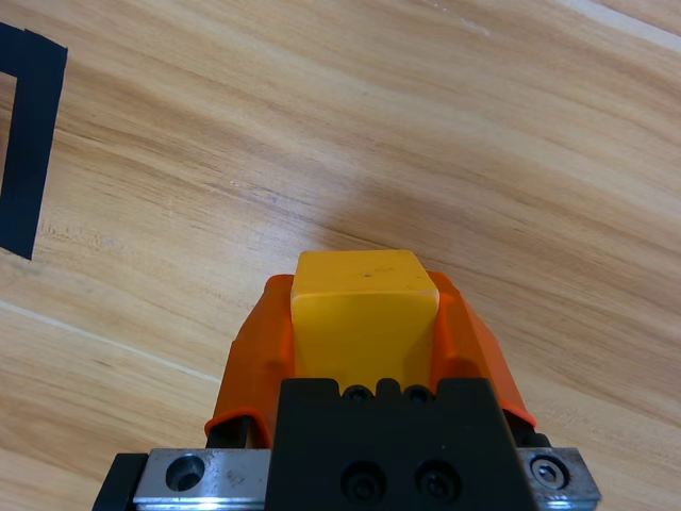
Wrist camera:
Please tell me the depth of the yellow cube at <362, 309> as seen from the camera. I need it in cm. 11.5 cm
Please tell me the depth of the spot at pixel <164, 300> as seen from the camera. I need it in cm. 20.8 cm
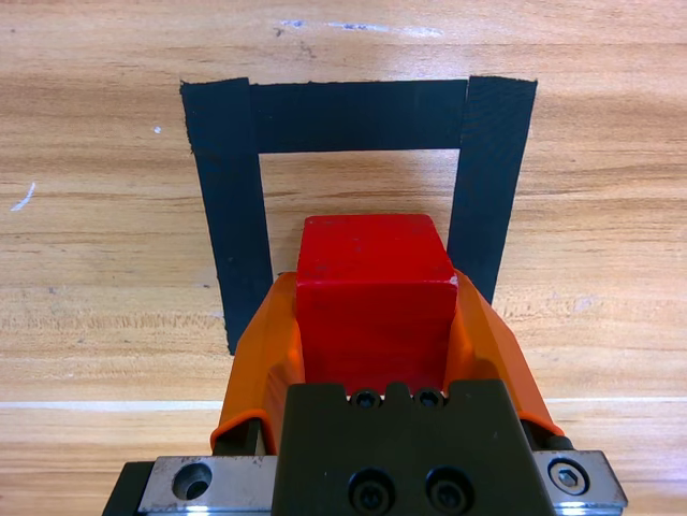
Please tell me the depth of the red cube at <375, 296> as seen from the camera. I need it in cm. 10.7 cm
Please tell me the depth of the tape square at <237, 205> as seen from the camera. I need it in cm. 13.9 cm
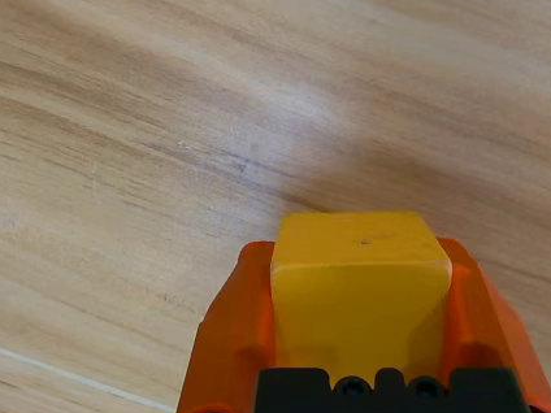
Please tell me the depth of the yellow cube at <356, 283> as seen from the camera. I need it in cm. 11.3 cm
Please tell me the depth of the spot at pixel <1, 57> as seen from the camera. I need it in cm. 17.1 cm
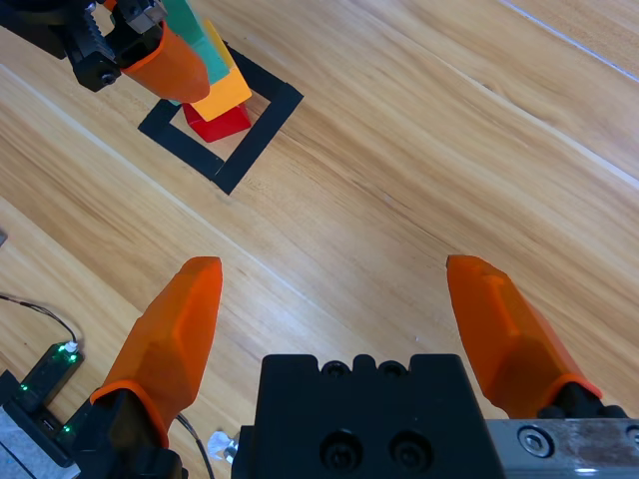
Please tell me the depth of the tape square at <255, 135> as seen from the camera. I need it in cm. 32.1 cm
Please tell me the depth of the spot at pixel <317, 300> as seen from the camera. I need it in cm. 30.5 cm
